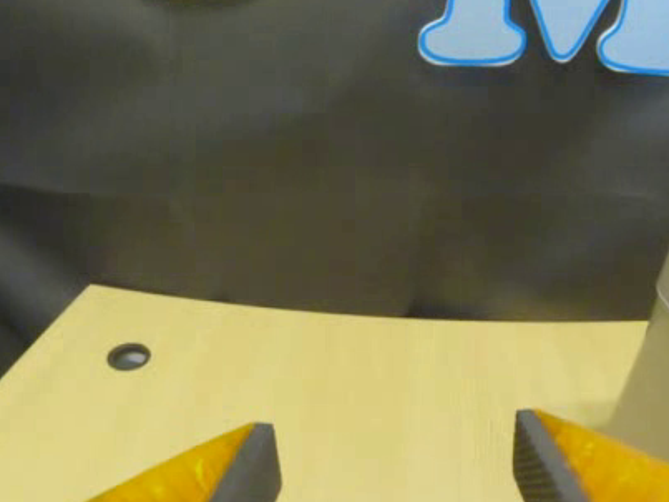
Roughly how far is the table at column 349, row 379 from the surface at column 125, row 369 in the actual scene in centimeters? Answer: 26.3 cm
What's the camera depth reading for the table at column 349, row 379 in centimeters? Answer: 58.2 cm
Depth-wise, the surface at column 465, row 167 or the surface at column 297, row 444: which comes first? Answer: the surface at column 297, row 444
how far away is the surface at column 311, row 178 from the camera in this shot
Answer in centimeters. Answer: 60.2 cm
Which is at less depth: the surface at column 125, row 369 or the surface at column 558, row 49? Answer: the surface at column 558, row 49
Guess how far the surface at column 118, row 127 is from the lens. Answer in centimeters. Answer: 59.6 cm
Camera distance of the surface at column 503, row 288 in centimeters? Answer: 63.9 cm
